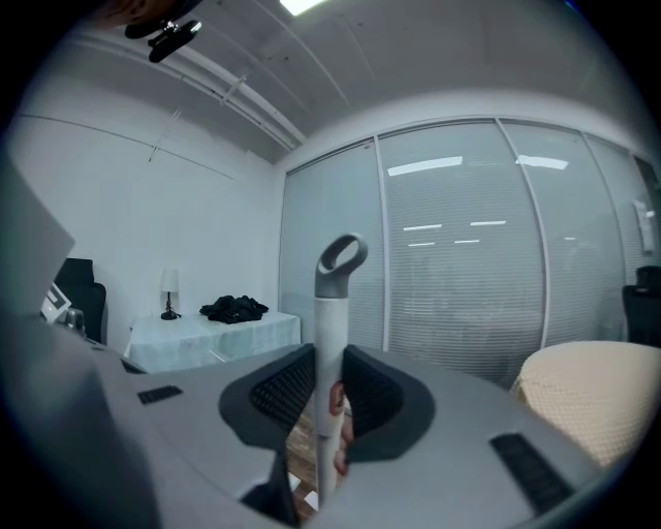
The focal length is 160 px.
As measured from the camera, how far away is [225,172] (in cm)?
128.7

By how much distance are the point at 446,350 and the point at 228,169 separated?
2437 mm

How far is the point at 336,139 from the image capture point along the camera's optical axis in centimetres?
135.8

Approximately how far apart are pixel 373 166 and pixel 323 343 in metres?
1.413

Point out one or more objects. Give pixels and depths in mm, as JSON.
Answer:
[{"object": "broom handle", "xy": [331, 355], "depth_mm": 98}]

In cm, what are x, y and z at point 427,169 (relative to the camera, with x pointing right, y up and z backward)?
(69.0, 70.3, -92.6)

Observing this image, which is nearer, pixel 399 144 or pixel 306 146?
pixel 399 144

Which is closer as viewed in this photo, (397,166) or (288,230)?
(397,166)

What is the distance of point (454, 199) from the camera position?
83.0 cm

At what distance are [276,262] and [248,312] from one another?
616 mm

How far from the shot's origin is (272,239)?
1.648 metres

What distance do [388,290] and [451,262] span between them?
1.459 ft

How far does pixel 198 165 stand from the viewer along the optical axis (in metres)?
1.045

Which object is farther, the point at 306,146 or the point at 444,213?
the point at 306,146

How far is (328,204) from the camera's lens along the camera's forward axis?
4.385ft

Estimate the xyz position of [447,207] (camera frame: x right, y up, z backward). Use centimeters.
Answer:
(76.2, 39.3, -85.5)

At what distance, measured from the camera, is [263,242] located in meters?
1.707

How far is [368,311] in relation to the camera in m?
1.084
